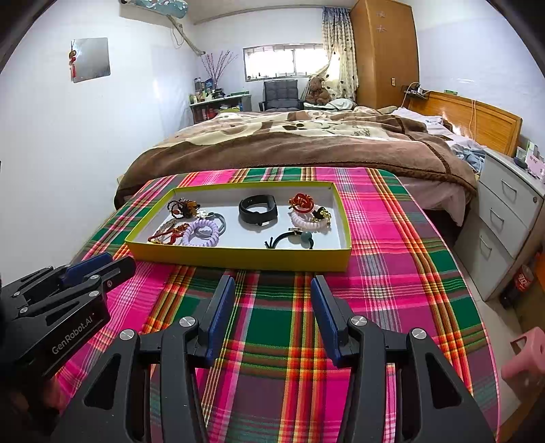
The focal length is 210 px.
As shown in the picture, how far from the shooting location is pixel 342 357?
0.207ft

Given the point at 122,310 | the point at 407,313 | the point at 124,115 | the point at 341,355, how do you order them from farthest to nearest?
the point at 124,115 > the point at 122,310 > the point at 407,313 > the point at 341,355

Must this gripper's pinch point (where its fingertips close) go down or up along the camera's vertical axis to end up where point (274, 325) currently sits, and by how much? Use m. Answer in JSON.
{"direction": "down", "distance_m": 0.049}

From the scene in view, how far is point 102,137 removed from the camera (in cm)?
109.9

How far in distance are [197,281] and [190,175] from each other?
13.37 inches

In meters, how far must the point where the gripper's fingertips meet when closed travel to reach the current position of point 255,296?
0.08

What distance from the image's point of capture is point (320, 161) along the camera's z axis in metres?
0.71

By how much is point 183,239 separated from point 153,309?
10.2cm

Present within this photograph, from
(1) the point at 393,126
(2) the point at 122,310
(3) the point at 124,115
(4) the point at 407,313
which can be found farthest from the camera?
(3) the point at 124,115

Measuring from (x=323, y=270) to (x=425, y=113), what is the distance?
2.15 metres

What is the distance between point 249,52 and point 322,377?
3329mm

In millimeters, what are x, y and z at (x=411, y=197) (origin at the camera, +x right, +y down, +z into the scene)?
(259, -58, 321)

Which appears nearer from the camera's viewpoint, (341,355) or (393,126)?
(341,355)

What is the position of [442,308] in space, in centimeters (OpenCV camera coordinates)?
(17.8, 8.2, 15.0)

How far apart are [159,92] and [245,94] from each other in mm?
1157

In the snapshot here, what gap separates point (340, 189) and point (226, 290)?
30.9 centimetres

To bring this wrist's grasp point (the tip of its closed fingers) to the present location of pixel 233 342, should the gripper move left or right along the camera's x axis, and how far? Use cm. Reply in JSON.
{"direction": "left", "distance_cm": 3.3}

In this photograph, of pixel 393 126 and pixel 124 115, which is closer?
pixel 393 126

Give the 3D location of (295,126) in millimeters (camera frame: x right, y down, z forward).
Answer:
(134, -545, 1022)

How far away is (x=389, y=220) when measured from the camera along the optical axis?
274 millimetres

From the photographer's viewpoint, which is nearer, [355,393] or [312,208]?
[355,393]

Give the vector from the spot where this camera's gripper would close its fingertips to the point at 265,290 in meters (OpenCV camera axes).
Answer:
(-0.007, 0.025, 0.074)

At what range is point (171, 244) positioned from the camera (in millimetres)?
259

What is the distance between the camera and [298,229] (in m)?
0.26

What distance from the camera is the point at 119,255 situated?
26.0cm

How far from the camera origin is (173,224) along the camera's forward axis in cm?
30.8

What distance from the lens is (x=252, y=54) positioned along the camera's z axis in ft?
7.21
